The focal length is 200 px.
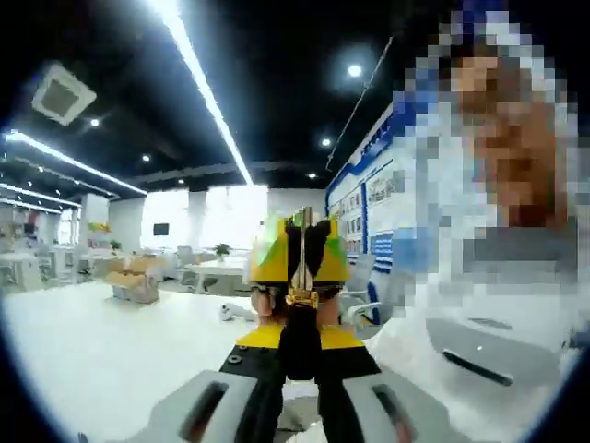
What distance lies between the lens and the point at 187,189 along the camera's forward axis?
14.935 feet

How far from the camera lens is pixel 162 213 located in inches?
170.33

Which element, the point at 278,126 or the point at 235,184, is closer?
the point at 278,126

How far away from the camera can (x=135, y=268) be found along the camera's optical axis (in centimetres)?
66.0

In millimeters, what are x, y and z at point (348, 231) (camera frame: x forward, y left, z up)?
(3287, -849, 54)

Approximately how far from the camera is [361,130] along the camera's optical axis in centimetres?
274.5

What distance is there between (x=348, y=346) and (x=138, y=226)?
6.04 metres

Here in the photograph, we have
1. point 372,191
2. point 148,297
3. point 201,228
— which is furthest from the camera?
point 201,228

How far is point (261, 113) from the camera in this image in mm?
2413

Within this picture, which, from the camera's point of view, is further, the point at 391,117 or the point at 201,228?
the point at 201,228

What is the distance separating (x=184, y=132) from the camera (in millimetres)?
2504

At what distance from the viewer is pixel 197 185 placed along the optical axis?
4559 millimetres

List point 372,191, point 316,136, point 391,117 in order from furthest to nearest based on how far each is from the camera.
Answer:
point 316,136 → point 372,191 → point 391,117

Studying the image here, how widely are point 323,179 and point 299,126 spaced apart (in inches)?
84.09

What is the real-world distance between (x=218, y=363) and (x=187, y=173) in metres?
4.45

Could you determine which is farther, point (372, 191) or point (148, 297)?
point (372, 191)

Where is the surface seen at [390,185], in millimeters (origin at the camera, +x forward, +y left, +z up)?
(1894, -992, 533)

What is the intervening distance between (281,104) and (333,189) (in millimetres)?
2576

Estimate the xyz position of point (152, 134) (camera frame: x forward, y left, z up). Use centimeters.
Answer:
(225.4, 247.2, 168.9)

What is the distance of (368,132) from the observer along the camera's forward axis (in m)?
2.67

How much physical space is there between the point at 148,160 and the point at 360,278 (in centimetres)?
444.1

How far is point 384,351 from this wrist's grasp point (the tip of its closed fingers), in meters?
0.28

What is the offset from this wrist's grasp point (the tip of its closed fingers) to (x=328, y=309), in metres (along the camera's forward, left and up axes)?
(0.083, -0.036, -0.035)

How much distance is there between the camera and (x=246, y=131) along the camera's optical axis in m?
2.81

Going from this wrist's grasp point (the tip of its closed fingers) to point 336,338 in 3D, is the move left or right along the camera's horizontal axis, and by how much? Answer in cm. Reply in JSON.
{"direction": "right", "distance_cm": 2.3}

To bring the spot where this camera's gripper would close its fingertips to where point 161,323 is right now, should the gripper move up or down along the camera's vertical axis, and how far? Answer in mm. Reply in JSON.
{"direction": "down", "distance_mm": 231}

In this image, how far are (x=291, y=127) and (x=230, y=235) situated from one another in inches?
111.31
